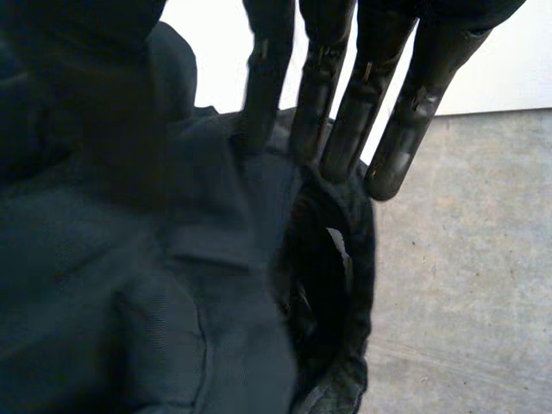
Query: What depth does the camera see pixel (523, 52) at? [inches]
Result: 25.7
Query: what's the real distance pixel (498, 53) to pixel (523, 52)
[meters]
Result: 0.041
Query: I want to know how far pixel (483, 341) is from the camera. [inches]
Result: 20.7
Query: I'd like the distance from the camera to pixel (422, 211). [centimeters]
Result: 70.6
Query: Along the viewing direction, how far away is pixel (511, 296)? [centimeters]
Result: 54.8
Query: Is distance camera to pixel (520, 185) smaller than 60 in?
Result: yep
